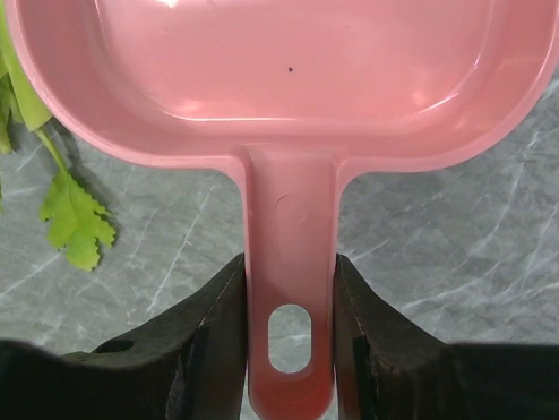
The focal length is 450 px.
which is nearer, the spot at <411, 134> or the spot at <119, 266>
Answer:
the spot at <411, 134>
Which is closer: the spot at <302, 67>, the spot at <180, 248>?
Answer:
the spot at <302, 67>
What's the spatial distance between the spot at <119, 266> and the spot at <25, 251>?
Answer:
about 5.2 cm
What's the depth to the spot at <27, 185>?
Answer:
about 24.9 cm
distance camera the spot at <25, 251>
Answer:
about 25.9 cm
